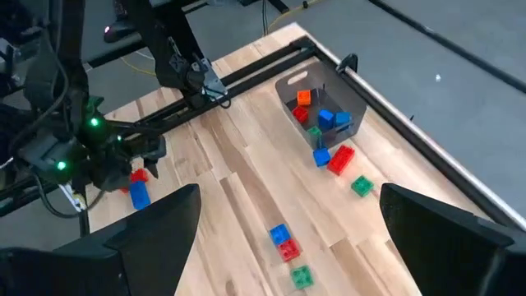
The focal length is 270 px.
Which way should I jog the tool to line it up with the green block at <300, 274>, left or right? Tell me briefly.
Confirmed: right.
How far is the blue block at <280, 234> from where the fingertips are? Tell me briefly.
430 millimeters.
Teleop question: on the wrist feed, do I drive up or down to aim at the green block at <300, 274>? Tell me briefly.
Down in the wrist-cam view.
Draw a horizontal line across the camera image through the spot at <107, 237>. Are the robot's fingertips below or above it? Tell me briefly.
The robot's fingertips appear above the spot at <107, 237> in the camera image.
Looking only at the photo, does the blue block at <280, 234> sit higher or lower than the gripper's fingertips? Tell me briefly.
In the photo, the blue block at <280, 234> appears lower than the gripper's fingertips.
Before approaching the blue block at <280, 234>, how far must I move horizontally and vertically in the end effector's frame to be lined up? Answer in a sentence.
You'd move 13 millimeters right and 279 millimeters down.
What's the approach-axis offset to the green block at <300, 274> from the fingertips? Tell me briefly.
266 millimeters forward.
